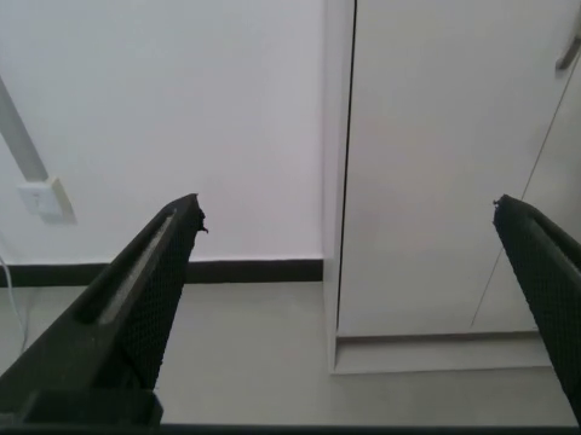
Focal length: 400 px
What's the camera depth reading for point 515,73? Roughly is fine.
347 millimetres
Camera distance of point 356,201? Roughly is fine.
427 millimetres
How far does point 436,111 lie from the point of view of this shot? Roughly is fine.
368 millimetres
